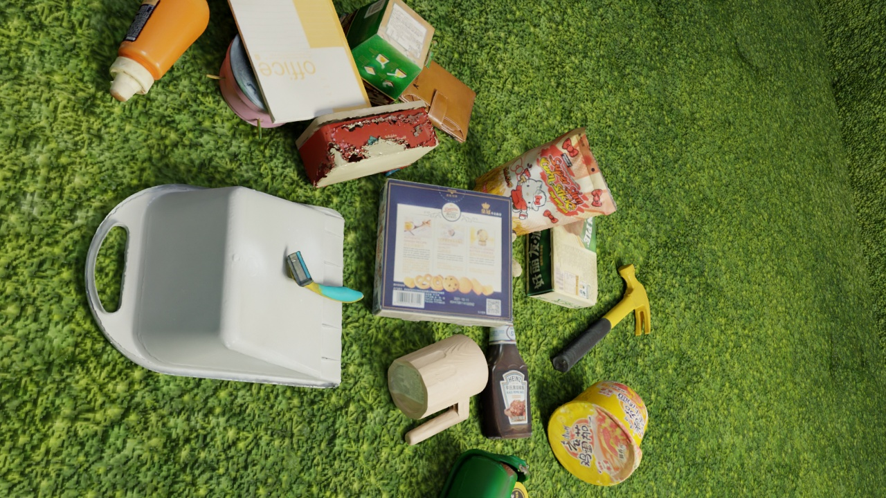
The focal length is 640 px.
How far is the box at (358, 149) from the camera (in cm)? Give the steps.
Edge pixels: (300, 156), (432, 124)
Physical span ≈ 17.3 cm
Span in pixels = sqrt((432 - 300)^2 + (156 - 124)^2) = 136 px
Depth = focal length * physical span / span in pixels = 640 * 17.3 / 136 = 81.4 cm
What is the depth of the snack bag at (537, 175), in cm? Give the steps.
Edge pixels: (474, 188), (588, 141)
Physical span ≈ 18.2 cm
Span in pixels = sqrt((588 - 474)^2 + (188 - 141)^2) = 123 px
Depth = focal length * physical span / span in pixels = 640 * 18.2 / 123 = 94.7 cm
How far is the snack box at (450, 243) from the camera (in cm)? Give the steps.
Edge pixels: (442, 185), (442, 322)
Physical span ≈ 18.3 cm
Span in pixels = 322 - 185 = 137 px
Depth = focal length * physical span / span in pixels = 640 * 18.3 / 137 = 85.5 cm
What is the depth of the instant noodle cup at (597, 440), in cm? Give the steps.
Edge pixels: (603, 380), (603, 486)
Physical span ≈ 16.3 cm
Span in pixels = 486 - 380 = 106 px
Depth = focal length * physical span / span in pixels = 640 * 16.3 / 106 = 98.4 cm
